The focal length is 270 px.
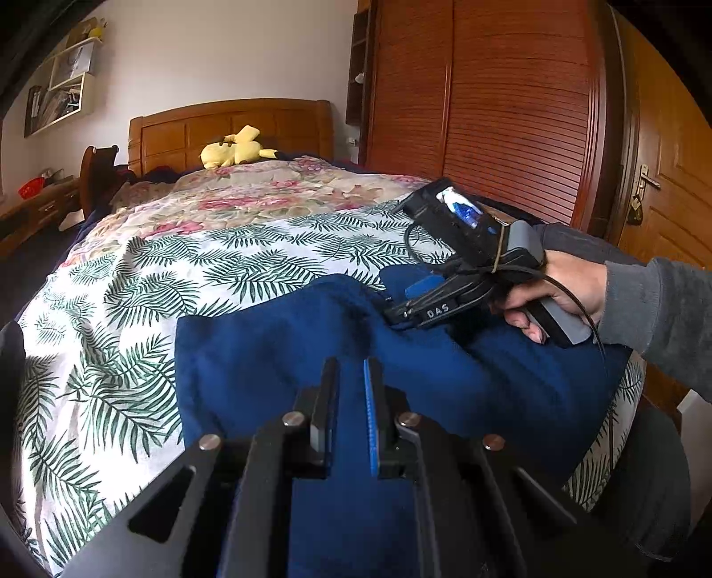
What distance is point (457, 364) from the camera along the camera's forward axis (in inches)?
8.15

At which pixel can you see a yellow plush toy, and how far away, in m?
(232, 149), 1.362 m

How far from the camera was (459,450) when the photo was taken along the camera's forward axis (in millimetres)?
68

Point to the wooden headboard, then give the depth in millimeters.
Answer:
[232, 120], 1408 millimeters

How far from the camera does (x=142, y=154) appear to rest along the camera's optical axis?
1.181 m

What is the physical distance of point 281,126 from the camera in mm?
1587

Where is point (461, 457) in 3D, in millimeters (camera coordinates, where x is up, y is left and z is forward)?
(-47, -32, 66)

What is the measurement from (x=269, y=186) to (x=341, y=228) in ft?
2.360

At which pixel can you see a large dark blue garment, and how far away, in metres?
(267, 356), 0.234 metres

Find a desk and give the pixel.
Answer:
[40,205]

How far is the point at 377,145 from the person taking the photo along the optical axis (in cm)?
152.4

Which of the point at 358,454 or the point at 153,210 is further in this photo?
the point at 153,210

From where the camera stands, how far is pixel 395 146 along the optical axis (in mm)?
1377

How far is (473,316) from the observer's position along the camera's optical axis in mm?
271

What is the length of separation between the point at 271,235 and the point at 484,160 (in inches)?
34.89

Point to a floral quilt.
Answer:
[267, 187]

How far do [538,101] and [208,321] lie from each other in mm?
1138

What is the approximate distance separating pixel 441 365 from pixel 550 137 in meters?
0.947

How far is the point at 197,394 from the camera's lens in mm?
180

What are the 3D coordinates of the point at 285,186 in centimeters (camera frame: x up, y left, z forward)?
(48.8, 30.3, 112.4)

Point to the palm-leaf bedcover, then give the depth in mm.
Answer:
(187,267), 429 mm

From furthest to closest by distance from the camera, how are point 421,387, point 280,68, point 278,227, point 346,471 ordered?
point 280,68
point 278,227
point 421,387
point 346,471

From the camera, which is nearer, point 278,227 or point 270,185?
point 278,227
